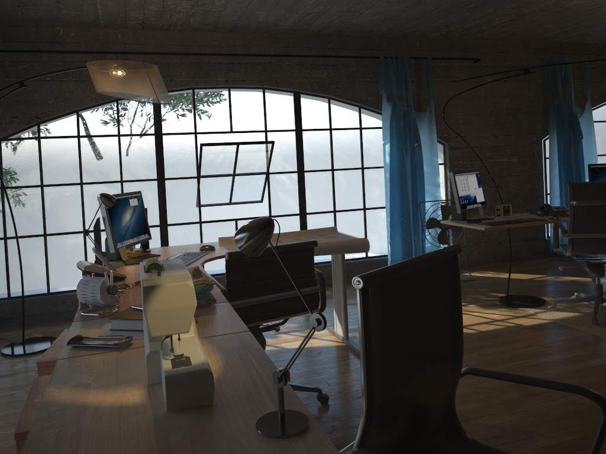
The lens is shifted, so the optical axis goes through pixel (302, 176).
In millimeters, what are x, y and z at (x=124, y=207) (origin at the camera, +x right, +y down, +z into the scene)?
(-1022, 180, 2991)

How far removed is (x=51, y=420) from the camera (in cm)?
109

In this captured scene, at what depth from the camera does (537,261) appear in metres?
5.92

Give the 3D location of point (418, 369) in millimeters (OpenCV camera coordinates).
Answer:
(266, 448, 1209)

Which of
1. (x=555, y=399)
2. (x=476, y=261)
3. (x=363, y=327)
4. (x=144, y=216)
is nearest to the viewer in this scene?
(x=363, y=327)

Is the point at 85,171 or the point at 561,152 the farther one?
the point at 85,171

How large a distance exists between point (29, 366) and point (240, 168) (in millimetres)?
14394

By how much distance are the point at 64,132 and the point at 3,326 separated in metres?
17.3

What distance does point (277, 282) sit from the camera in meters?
2.55

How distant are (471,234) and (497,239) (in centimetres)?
36

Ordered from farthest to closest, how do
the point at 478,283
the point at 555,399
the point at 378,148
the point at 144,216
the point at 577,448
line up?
the point at 378,148
the point at 478,283
the point at 144,216
the point at 555,399
the point at 577,448

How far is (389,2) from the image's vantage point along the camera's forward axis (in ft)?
13.9

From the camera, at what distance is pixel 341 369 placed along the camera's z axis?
3124 mm

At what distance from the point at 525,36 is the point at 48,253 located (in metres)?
17.8

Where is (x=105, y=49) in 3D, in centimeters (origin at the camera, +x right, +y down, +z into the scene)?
(-174, -111, 460)

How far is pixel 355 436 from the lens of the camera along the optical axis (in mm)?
2360

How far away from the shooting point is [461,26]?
16.9 ft

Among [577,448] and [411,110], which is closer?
[577,448]

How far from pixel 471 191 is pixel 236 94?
15890 millimetres

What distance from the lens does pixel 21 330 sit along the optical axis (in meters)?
4.24

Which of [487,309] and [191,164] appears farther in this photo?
[191,164]

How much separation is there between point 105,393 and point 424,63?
502cm

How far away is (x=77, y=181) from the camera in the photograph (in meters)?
19.5
